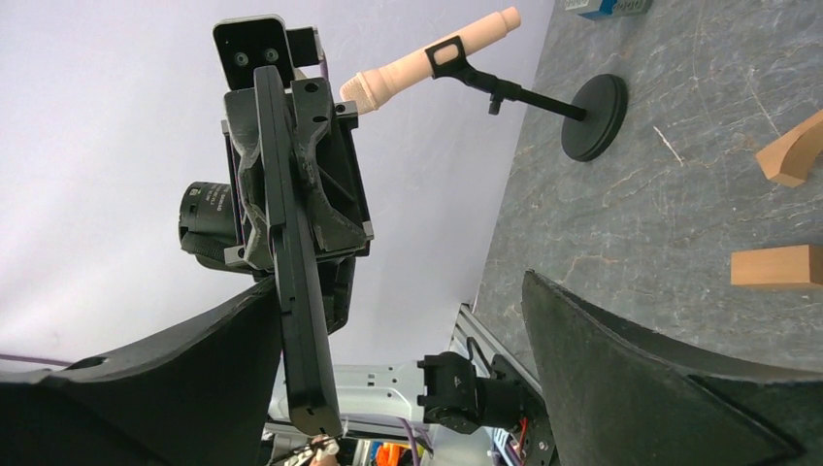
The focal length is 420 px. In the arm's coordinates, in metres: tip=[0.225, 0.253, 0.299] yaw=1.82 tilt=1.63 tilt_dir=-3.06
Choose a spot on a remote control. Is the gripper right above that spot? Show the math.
Remote control: pixel (292, 263)
Spot straight below the gripper: right of the image
Error right in the image ≈ 0.014 m (as if seen from straight overhead; perspective puts the point's pixel left of the landing spot)
Error up in the image ≈ -0.016 m
Image right, in the arm's axes = (cos(yaw), sin(yaw)) = (cos(1.82), sin(1.82)) = (-0.247, 0.969)
Image up, in the arm's axes = (-sin(yaw), cos(yaw)) = (-0.969, -0.247)
Move = error right * image right + error up * image up = 0.014 * (-0.247, 0.969) + (-0.016) * (-0.969, -0.247) = (0.012, 0.018) m
Goal = tip + move = (0.225, 0.253) + (0.012, 0.018) = (0.237, 0.271) m
Distance to move = sqrt(0.012^2 + 0.018^2) = 0.022 m
Lined up (within 0.02 m)? 0.022 >= 0.02, so no
